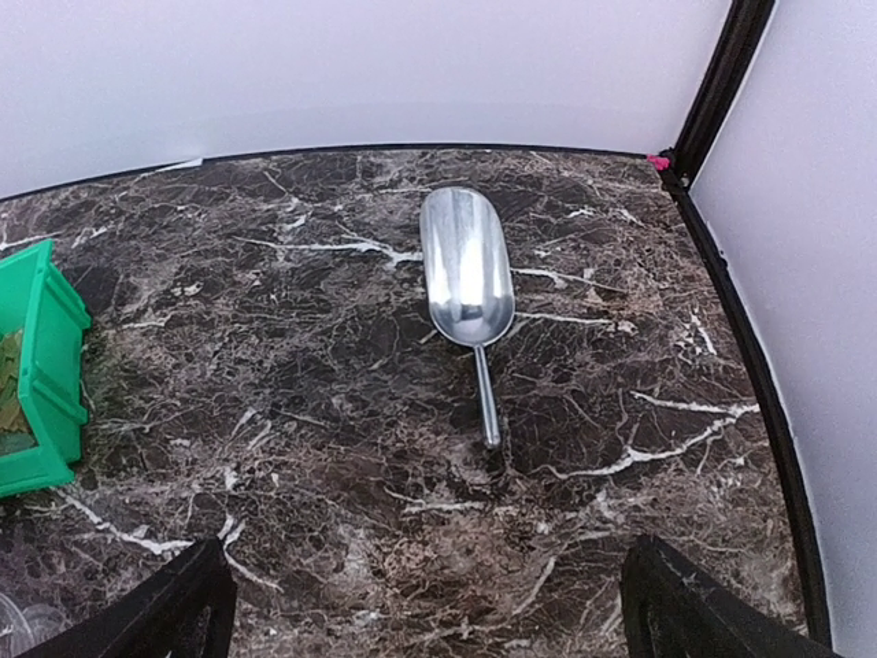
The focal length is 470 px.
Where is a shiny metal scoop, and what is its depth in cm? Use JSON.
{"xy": [470, 294], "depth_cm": 29.6}
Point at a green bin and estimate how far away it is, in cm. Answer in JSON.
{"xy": [41, 307], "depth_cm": 25.7}
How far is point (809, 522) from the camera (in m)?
0.27
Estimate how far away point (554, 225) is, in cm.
39.6
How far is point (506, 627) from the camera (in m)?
0.23
